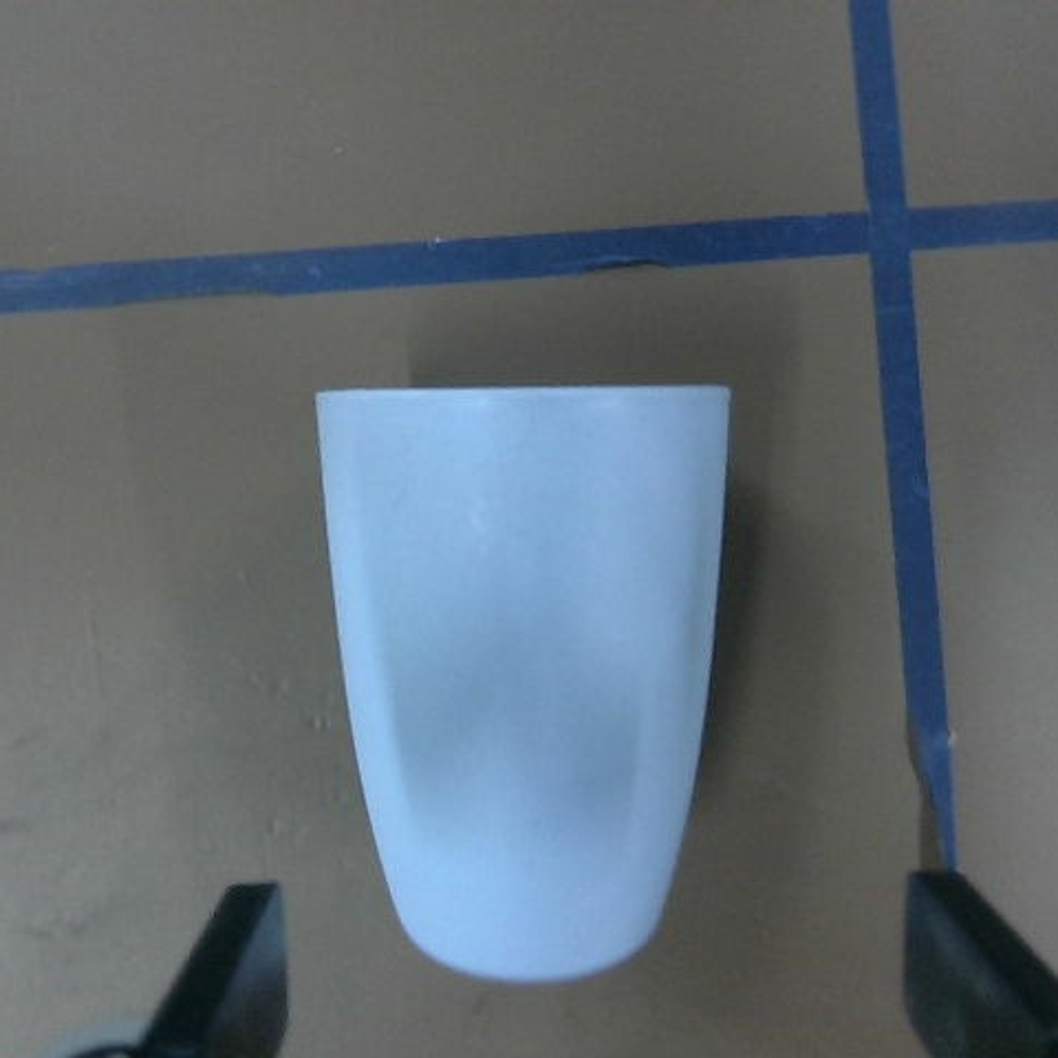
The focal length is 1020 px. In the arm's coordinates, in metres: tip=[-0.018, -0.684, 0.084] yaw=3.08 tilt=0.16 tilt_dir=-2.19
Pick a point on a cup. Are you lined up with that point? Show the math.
Cup: at (523, 534)
Where the gripper would land: (559, 837)
Error right in the picture ≈ -0.007 m
Error up in the picture ≈ 0.058 m
Picture right, in the arm's axes = (cos(yaw), sin(yaw)) = (cos(3.08), sin(3.08)) = (-0.998, 0.062)
Picture up, in the arm's axes = (-sin(yaw), cos(yaw)) = (-0.062, -0.998)
Move = error right × picture right + error up × picture up = -0.007 × (-0.998, 0.062) + 0.058 × (-0.062, -0.998) = (0.003, -0.058) m
New position = tip + move = (-0.018, -0.684) + (0.003, -0.058) = (-0.015, -0.742) m
Distance to move = √(0.003² + (-0.058)²) = 0.058 m
Lined up (within 0.02 m)? 0.058 ≥ 0.02, so no
